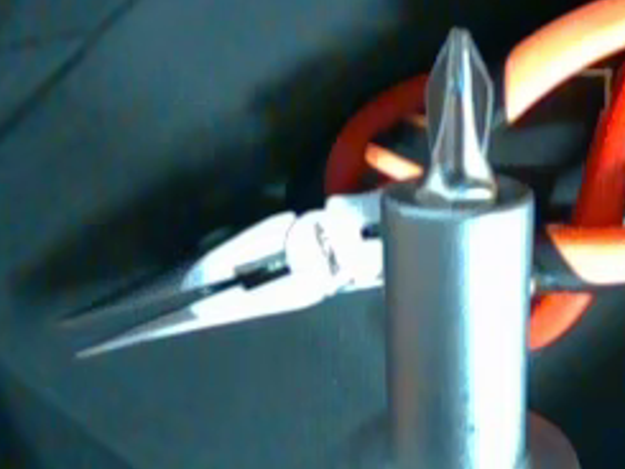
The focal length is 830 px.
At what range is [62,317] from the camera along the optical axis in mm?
208

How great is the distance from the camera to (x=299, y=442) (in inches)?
8.55

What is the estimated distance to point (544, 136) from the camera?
7.40 inches

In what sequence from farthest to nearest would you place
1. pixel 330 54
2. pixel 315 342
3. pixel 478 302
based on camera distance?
pixel 315 342
pixel 330 54
pixel 478 302

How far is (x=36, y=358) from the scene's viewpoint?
212 mm

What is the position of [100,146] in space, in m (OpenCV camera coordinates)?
(-0.045, -0.019, 0.194)

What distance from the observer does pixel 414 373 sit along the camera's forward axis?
0.07 metres

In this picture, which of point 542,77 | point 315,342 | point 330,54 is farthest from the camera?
point 315,342

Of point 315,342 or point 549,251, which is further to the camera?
point 315,342

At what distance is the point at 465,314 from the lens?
0.221 ft

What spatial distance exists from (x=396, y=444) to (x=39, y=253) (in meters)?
0.15

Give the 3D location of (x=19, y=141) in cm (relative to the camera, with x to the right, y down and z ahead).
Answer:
(-6.2, -2.0, 19.4)

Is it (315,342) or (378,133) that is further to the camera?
(315,342)

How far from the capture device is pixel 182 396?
0.21 m

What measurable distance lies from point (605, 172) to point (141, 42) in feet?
0.34

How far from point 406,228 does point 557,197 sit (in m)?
0.13

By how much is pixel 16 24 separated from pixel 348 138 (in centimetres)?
6.7

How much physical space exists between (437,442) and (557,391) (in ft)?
0.49

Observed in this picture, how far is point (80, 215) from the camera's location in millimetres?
199

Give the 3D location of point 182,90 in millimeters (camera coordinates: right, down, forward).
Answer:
(-27, -31, 189)

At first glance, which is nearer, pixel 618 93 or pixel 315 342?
pixel 618 93

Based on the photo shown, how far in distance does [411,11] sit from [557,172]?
0.164 feet

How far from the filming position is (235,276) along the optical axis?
0.18m
